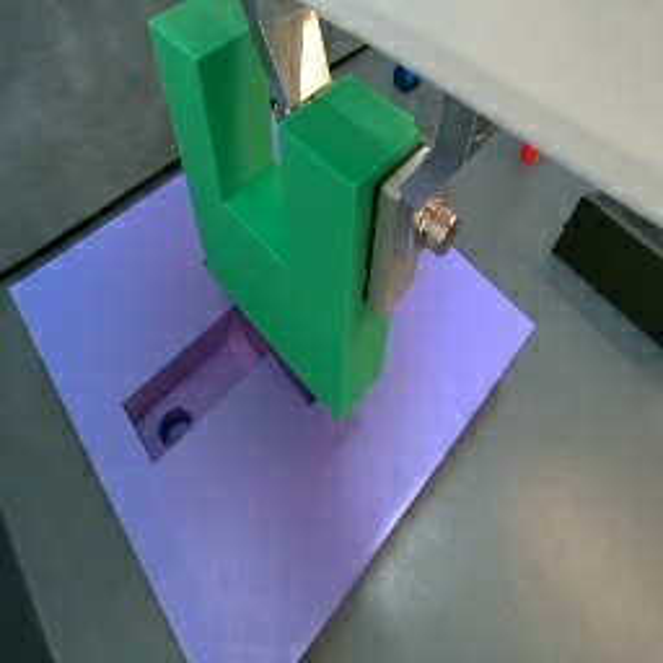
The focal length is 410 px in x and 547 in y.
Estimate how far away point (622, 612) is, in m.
0.234
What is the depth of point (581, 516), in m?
0.256
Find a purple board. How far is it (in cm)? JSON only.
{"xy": [249, 532], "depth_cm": 19.4}
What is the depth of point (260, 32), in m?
0.116
